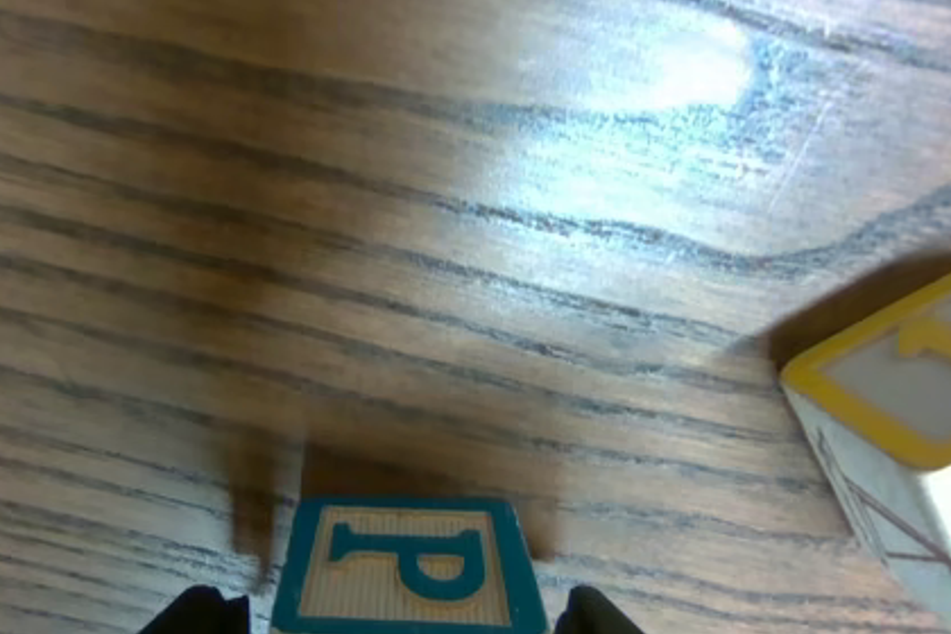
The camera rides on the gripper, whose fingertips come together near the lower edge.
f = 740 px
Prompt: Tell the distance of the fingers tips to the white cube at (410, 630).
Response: About 1.8cm straight-line.

